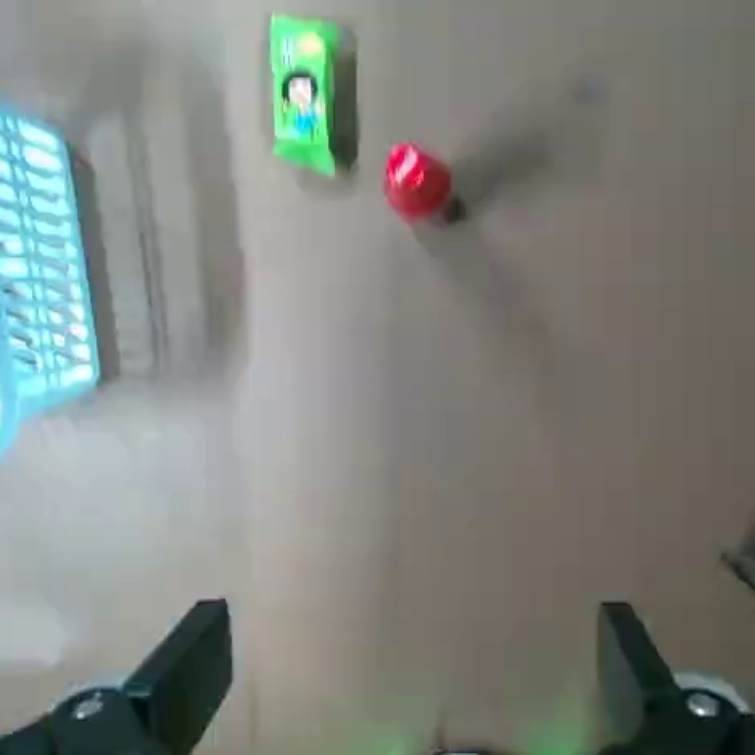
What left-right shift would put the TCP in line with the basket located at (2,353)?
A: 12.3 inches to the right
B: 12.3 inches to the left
B
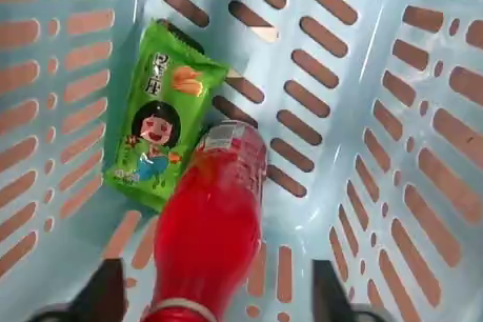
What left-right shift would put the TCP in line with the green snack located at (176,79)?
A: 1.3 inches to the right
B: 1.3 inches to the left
B
